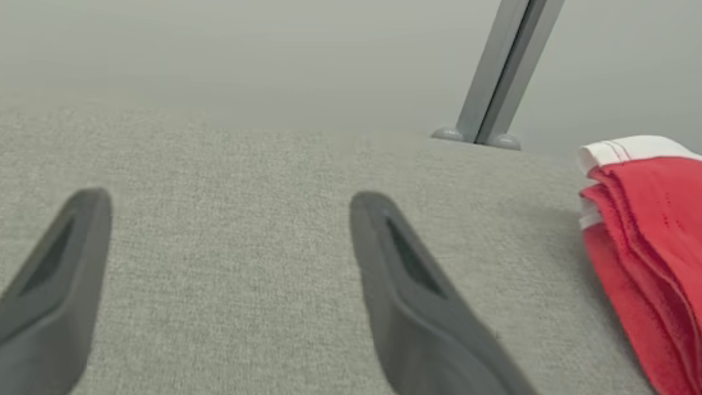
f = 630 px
depth to point (54, 74) = 70 centimeters
closer to camera (point (42, 81) vs point (628, 327)) = point (628, 327)
point (616, 3) depth from viewpoint = 72 centimeters
point (315, 154) z-depth = 40 centimeters
